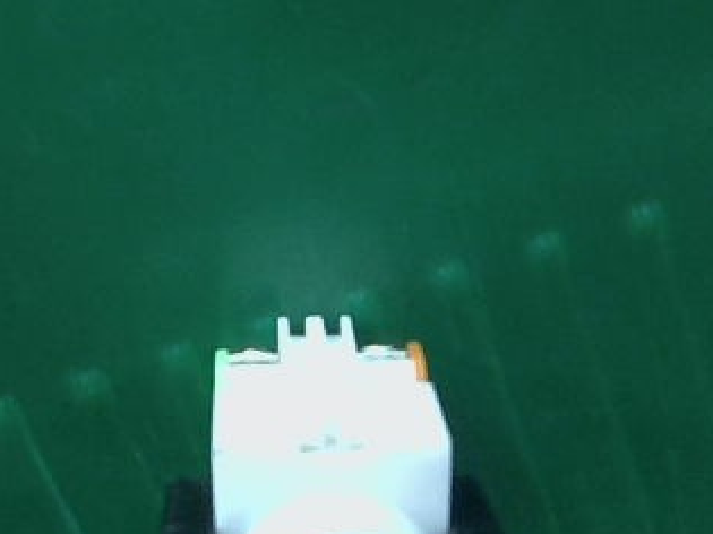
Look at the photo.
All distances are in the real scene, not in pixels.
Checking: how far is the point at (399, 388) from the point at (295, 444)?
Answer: 19 millimetres
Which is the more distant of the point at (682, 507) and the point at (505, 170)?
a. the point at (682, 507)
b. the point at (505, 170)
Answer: a. the point at (682, 507)
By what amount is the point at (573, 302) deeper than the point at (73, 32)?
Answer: 23 millimetres
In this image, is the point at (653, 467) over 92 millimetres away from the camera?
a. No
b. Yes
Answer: b. Yes
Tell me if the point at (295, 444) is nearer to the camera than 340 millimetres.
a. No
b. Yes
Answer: b. Yes
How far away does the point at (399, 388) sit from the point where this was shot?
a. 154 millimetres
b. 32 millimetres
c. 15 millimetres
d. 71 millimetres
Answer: a. 154 millimetres
